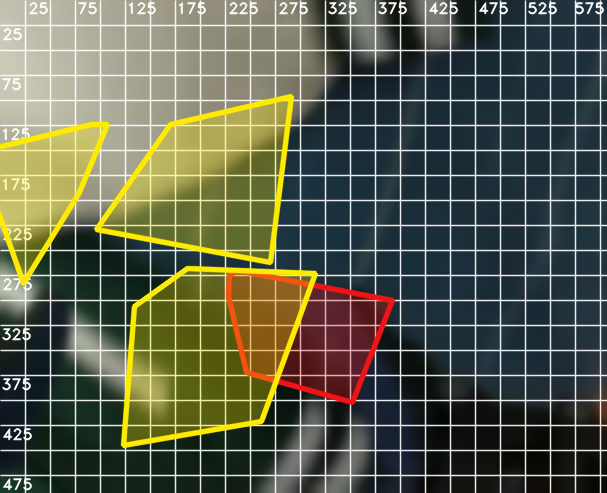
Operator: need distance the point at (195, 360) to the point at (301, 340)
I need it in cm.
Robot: 5.9 cm
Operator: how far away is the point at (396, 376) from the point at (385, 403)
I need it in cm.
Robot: 0.6 cm
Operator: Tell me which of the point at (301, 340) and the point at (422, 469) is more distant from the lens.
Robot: The point at (301, 340)
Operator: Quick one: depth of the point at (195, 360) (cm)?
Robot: 22.8 cm
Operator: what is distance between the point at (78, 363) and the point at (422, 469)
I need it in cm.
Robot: 24.5 cm
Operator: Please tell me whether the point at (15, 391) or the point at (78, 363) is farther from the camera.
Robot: The point at (78, 363)
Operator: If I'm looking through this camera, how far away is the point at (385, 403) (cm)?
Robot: 8.7 cm
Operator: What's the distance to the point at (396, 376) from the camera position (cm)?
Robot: 8.6 cm
